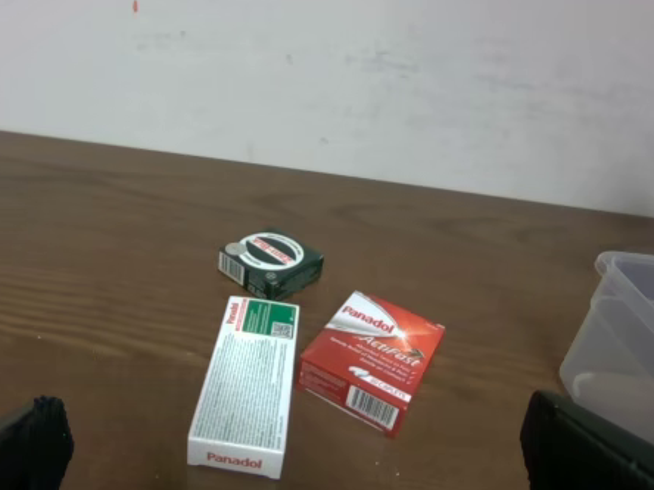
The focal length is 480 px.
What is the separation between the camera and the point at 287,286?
0.38m

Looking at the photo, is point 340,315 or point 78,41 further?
point 78,41

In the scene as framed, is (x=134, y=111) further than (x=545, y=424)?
Yes

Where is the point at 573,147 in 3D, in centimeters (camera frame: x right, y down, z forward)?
(29.6, -11.7, 60.4)

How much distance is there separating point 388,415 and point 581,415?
211mm

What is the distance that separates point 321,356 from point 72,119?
469 mm

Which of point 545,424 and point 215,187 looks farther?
point 215,187

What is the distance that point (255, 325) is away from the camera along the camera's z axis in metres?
0.31

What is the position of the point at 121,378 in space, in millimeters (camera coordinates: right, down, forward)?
(-129, 84, 288)

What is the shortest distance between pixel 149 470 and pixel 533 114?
547 mm

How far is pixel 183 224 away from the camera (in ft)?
1.50

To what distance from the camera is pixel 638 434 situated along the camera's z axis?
0.28 metres

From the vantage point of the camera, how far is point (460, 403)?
32.3 centimetres

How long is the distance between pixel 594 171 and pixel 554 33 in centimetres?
18.3

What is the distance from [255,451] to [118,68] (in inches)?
18.75

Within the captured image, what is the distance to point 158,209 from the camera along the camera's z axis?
470 mm

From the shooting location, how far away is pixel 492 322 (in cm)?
40.6

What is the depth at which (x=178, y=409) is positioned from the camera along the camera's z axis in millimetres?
277

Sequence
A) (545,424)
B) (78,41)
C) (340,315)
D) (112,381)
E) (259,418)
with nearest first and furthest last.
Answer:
(545,424)
(259,418)
(112,381)
(340,315)
(78,41)

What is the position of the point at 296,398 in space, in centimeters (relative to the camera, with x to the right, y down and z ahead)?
(-2.0, 9.7, 30.0)

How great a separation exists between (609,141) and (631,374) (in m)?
0.41

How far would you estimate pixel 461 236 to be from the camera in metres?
0.53

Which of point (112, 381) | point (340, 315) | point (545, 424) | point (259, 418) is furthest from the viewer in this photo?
point (340, 315)
